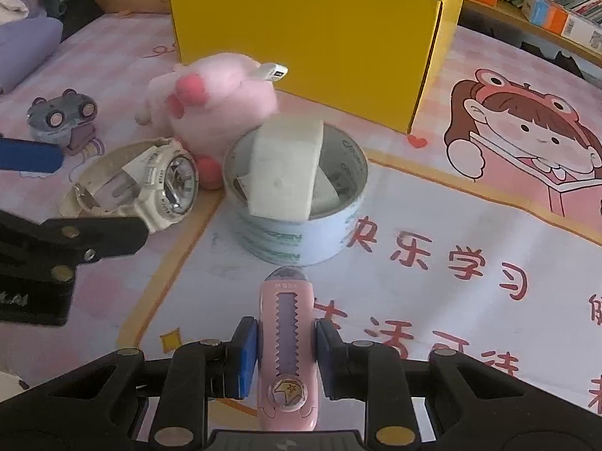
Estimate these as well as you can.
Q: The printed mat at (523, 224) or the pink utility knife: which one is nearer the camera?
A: Comparing the printed mat and the pink utility knife, the smaller distance from the camera belongs to the pink utility knife.
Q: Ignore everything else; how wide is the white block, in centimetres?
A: The width across the white block works out to 3.0 cm.
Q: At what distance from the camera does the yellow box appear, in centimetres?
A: The camera's distance to the yellow box comes out to 24.1 cm.
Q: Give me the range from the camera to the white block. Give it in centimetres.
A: The estimated depth of the white block from the camera is 16.6 cm.
